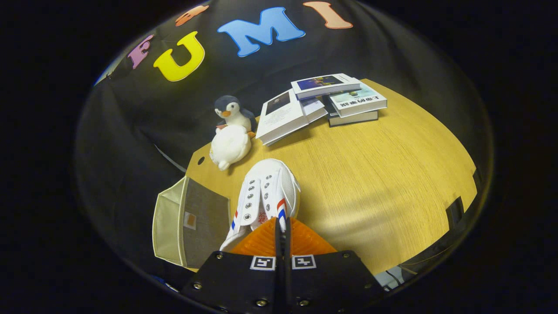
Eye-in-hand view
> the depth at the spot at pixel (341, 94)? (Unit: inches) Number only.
15.1
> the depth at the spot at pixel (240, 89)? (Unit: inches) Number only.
24.0
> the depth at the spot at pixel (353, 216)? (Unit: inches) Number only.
9.5
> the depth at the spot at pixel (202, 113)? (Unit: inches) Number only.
26.8
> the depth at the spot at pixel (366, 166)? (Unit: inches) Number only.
11.3
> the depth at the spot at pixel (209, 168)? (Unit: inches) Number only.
22.8
